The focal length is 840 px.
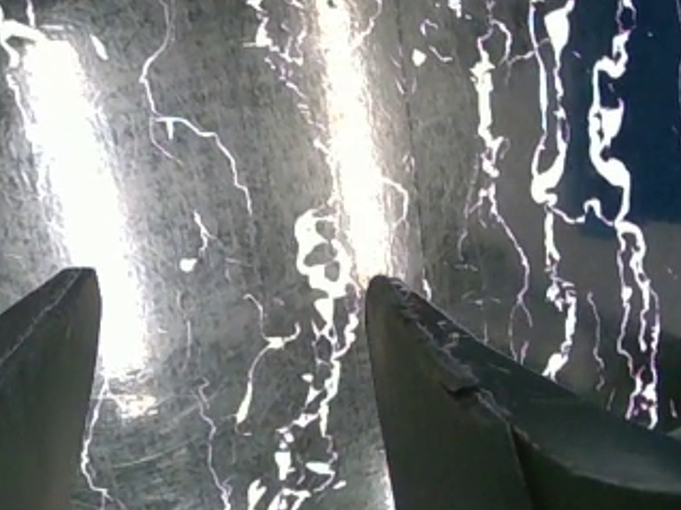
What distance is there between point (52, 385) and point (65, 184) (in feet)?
0.682

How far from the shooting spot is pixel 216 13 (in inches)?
12.48

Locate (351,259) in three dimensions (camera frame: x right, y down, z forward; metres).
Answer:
(0.004, 0.001, 0.379)

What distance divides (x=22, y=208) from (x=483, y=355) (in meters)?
0.238

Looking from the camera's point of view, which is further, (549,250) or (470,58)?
(549,250)

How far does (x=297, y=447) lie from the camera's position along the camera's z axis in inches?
15.47

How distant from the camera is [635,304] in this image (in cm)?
47.9

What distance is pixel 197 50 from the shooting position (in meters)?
0.317

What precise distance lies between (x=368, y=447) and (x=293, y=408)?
0.049m

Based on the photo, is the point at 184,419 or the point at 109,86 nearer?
the point at 109,86

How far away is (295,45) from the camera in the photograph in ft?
1.107

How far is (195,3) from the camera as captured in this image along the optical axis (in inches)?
12.27

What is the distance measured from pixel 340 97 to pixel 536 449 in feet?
0.947

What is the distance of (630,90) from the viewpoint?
0.435 metres

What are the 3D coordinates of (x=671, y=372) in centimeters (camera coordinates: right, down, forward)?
(18.9, 6.6, 51.0)

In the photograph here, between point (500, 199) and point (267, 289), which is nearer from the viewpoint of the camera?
point (267, 289)

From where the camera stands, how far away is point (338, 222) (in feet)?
1.216

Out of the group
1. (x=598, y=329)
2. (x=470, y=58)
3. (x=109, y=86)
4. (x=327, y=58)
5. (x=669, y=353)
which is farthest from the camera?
(x=669, y=353)

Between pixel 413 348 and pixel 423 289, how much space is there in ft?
0.952

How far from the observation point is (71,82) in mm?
296

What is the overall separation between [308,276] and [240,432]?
0.250ft

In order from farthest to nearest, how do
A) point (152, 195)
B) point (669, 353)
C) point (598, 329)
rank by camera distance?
point (669, 353) → point (598, 329) → point (152, 195)

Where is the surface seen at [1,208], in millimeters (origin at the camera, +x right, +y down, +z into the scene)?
(-126, -17, 296)
